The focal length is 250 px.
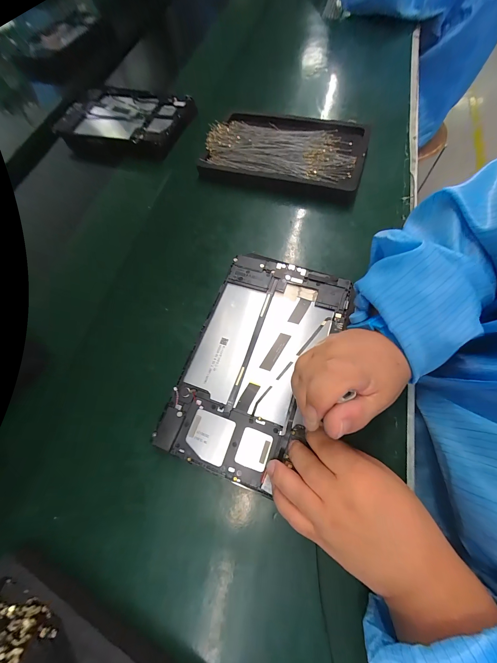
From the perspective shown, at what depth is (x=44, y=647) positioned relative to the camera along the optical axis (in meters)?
0.189

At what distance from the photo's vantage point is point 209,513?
23.0 centimetres

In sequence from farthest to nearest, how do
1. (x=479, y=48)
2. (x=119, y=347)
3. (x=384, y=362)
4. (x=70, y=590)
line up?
(x=479, y=48) > (x=119, y=347) > (x=70, y=590) > (x=384, y=362)

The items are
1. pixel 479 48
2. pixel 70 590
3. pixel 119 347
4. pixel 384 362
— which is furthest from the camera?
pixel 479 48

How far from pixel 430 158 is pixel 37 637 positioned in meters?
1.290

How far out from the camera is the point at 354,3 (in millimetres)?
538

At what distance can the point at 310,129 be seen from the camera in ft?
1.364

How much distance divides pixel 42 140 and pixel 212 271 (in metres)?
0.513

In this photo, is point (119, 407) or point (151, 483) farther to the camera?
point (119, 407)

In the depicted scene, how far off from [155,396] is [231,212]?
28.5 centimetres

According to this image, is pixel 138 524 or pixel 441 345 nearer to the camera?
pixel 441 345

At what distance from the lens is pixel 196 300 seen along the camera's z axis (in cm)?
31.7

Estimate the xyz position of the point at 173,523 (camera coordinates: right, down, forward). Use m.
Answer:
(-0.069, 0.178, 0.230)

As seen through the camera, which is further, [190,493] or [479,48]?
[479,48]

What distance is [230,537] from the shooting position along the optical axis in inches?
8.68

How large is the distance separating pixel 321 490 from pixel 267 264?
24.1 cm

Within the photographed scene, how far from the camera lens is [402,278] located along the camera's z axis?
18.9cm

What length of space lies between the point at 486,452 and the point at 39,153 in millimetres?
841

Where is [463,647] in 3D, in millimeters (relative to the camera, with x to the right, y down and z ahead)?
(108, 159, 125)

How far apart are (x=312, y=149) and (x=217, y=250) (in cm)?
21.9

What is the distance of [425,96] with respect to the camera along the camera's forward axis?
617 millimetres

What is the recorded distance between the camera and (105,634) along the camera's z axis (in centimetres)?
19.0

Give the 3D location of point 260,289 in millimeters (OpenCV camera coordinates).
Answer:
(15, -51, 298)
